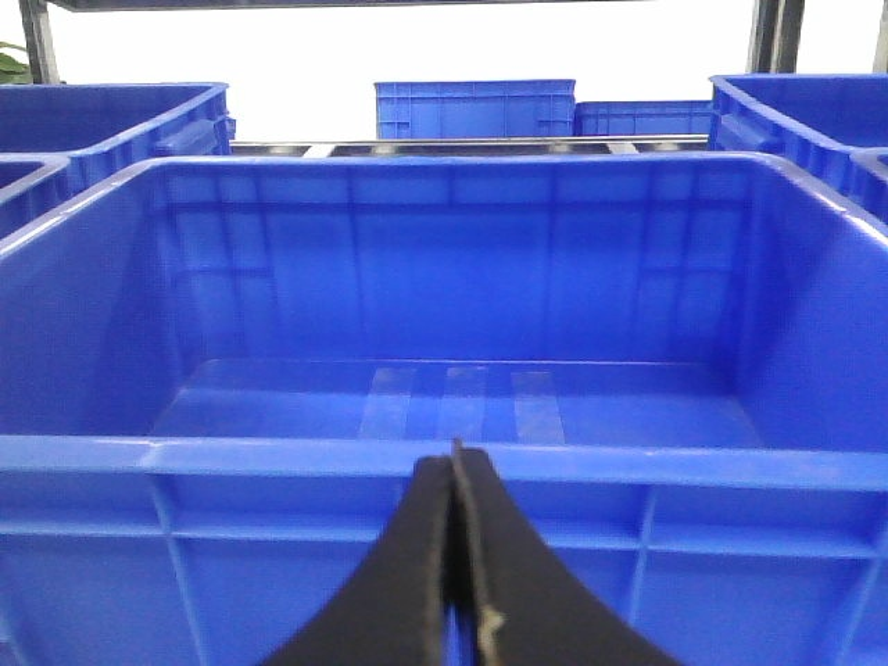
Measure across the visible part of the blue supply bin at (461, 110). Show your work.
Real span ≈ 41.2 cm
Opposite edges: (378, 111), (573, 107)
Apparent span = √((573 − 378)² + (111 − 107)²) = 195 px
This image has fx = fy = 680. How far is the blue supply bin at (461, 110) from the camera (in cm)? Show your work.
Depth = focal length × real span ÷ apparent span = 680 × 41.2 ÷ 195 = 143.7 cm
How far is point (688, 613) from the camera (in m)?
0.210
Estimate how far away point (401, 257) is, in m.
0.489
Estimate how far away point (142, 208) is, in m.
0.452
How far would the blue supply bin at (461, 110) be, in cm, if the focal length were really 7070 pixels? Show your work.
Depth = focal length × real span ÷ apparent span = 7070 × 41.2 ÷ 195 = 1493.8 cm
